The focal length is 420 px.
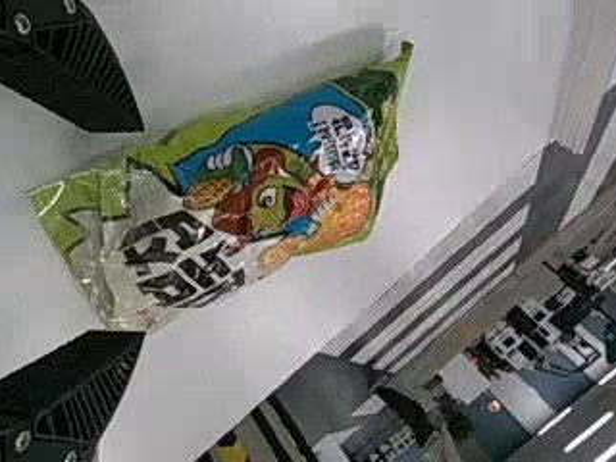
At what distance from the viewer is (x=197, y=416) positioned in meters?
0.54

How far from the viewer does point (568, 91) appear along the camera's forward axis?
0.51 meters

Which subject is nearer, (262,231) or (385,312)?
(262,231)

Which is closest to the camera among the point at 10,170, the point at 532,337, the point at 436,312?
the point at 10,170

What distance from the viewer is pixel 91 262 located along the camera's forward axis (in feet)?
0.69

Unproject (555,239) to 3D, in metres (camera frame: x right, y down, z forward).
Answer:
(3.451, 0.121, 5.974)

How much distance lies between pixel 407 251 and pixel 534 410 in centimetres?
1510.9

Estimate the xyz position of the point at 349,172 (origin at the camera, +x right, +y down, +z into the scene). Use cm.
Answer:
(2.5, -3.6, 25.6)

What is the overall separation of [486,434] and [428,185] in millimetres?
15189

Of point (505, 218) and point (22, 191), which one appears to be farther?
point (505, 218)

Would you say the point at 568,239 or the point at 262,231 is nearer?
the point at 262,231

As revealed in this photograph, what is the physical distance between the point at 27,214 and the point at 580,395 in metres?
15.68

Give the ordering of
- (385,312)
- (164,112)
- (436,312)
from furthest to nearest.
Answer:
(436,312), (385,312), (164,112)

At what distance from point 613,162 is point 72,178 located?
5.98m

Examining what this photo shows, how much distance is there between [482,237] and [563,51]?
356.0 centimetres

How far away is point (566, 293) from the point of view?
807.7 cm

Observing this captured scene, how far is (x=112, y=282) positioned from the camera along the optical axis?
0.715 ft

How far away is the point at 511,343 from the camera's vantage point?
8.30 metres

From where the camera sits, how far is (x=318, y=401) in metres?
4.46

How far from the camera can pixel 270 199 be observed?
232mm

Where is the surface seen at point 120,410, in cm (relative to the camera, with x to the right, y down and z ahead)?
(-19.1, 18.3, 41.4)

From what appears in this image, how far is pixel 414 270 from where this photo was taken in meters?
3.29

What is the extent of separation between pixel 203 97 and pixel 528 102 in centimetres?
41.1
